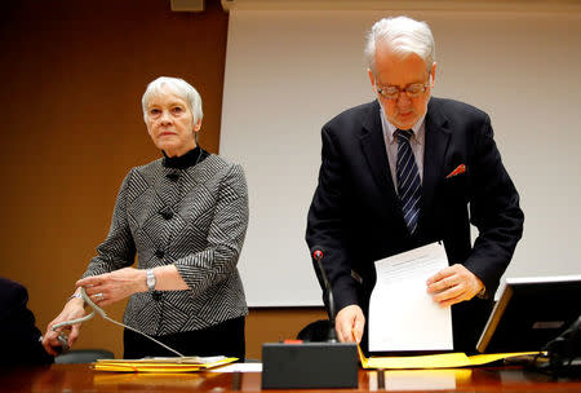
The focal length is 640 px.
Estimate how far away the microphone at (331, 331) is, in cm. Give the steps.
Opposite edges: (318, 249), (334, 342)
True size across the view: about 20.3 cm
Apparent size = sqrt((334 - 318)^2 + (342 - 249)^2) = 94 px
Distance = focal length * true size / apparent size = 640 * 20.3 / 94 = 138.2 cm
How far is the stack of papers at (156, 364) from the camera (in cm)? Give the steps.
Opposite edges: (91, 366), (236, 362)
True size across the view: about 34.1 cm
Apparent size = sqrt((236 - 91)^2 + (366 - 362)^2) = 145 px
Distance = focal length * true size / apparent size = 640 * 34.1 / 145 = 150.5 cm
